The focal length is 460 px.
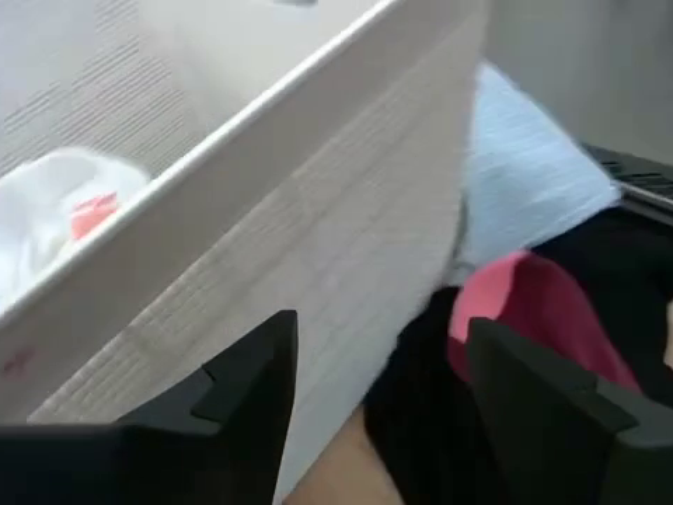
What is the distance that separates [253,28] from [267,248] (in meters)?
0.22

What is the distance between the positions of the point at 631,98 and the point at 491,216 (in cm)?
167.8

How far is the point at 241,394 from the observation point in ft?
0.21

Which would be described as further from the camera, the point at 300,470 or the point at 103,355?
the point at 300,470

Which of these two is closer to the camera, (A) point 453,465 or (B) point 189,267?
(B) point 189,267

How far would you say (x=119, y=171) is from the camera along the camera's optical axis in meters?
0.27

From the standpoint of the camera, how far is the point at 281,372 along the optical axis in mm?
85

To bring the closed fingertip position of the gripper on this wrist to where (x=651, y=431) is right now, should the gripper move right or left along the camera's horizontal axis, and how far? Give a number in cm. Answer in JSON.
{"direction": "right", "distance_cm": 2.9}

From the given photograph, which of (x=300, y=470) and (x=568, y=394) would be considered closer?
(x=568, y=394)

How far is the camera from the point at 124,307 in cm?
10.3

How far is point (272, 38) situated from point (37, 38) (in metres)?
0.16

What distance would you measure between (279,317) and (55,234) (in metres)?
0.21

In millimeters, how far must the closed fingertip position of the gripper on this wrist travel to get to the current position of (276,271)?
47

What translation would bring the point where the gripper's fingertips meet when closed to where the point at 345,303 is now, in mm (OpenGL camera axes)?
(-8, -2, -84)

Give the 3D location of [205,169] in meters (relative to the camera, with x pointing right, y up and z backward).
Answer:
(-0.029, 0.019, -0.102)

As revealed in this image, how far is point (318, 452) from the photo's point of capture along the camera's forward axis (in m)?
0.26

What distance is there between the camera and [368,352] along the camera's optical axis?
0.24m

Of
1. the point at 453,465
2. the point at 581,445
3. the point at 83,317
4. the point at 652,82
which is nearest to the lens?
the point at 581,445

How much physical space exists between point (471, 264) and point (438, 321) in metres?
0.04

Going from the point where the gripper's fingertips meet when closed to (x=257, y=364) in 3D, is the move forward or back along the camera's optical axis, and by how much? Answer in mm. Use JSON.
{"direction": "back", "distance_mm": 33}

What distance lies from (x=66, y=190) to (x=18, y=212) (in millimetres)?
27

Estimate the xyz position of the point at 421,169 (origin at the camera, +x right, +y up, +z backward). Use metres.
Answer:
(0.035, 0.034, -0.187)

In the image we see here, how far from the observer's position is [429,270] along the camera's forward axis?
0.845 ft

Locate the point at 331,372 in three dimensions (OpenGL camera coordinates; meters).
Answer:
(-0.002, -0.057, -0.216)

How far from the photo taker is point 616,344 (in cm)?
22.7

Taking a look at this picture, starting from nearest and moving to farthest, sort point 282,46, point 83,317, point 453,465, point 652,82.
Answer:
1. point 83,317
2. point 453,465
3. point 282,46
4. point 652,82

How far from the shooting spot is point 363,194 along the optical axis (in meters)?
0.16
